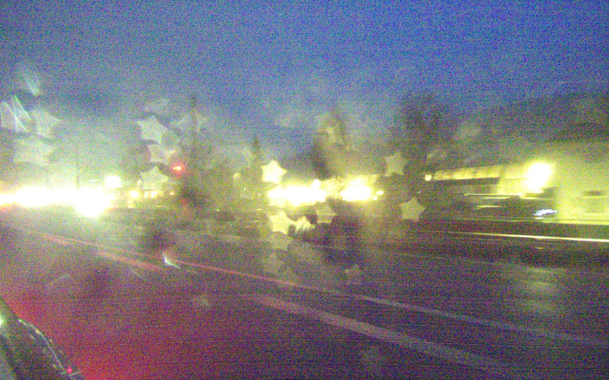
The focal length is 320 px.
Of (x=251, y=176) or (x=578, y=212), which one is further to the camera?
(x=251, y=176)

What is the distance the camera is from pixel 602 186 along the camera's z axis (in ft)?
86.2

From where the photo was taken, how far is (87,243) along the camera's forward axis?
403 inches

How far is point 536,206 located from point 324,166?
27.5 metres

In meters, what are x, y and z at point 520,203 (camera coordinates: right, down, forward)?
(27.02, 1.78, 38.69)

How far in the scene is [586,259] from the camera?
6.65m

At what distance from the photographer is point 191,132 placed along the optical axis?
26.2 m

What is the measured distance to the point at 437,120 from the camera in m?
49.8

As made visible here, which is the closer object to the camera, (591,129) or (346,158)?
(591,129)

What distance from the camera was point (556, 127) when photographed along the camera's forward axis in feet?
92.8

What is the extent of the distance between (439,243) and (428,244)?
1.66 ft

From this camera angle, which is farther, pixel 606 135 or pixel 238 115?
pixel 606 135

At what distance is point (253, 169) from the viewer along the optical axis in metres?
65.5

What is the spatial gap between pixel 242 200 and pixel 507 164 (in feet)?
169

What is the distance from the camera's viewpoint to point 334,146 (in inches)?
1898

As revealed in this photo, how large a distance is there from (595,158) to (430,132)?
2358 cm

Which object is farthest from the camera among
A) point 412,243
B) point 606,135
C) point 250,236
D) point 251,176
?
point 251,176

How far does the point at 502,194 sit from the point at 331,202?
27.1 metres

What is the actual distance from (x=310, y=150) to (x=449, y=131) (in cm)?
2184

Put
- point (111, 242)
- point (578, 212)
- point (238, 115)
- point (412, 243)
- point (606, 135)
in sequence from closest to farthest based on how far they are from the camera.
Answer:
point (238, 115)
point (412, 243)
point (111, 242)
point (606, 135)
point (578, 212)

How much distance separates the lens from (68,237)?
11886mm

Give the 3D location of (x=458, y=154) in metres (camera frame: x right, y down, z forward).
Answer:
(23.35, -4.92, 46.54)

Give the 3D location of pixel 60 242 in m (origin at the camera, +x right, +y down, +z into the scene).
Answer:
(-7.95, 1.73, 10.50)
